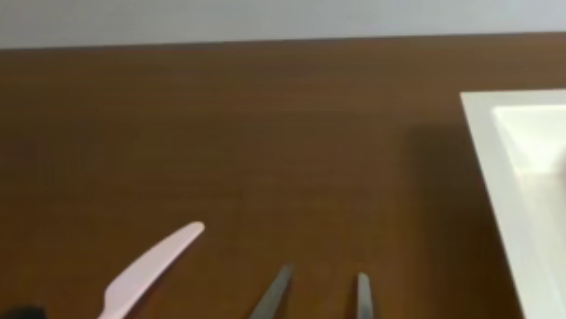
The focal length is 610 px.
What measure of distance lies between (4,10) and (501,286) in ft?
1.882

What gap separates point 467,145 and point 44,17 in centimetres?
46.4

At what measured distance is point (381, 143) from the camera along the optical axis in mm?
448

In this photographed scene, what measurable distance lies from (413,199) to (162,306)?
165mm

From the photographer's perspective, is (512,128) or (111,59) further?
(111,59)

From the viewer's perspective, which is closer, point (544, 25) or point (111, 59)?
point (544, 25)

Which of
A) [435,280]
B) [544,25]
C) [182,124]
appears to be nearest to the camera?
[435,280]

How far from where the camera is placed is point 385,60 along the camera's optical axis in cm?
56.1

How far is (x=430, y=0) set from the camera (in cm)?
59.0

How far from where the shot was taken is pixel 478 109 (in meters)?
0.376

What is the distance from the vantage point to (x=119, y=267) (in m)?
0.370

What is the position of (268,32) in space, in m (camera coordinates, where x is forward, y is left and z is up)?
(0.634, 0.013, 0.132)

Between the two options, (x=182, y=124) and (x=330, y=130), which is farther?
(x=182, y=124)

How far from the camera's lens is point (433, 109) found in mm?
479

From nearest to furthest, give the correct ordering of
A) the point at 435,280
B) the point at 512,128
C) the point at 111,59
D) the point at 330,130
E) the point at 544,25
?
the point at 435,280 → the point at 512,128 → the point at 330,130 → the point at 544,25 → the point at 111,59

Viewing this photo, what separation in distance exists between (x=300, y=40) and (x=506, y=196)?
36.9cm

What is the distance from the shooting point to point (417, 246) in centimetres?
35.2

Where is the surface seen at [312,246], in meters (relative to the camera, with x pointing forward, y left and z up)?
(0.364, -0.018, -0.051)

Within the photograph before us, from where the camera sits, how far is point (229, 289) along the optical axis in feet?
1.128

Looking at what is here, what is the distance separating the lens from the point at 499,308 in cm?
30.7

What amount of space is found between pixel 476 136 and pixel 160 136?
0.253 metres

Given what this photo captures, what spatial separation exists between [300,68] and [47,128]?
222 mm

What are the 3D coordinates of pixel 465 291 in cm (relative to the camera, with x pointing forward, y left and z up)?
(31.9, -9.7, -7.0)
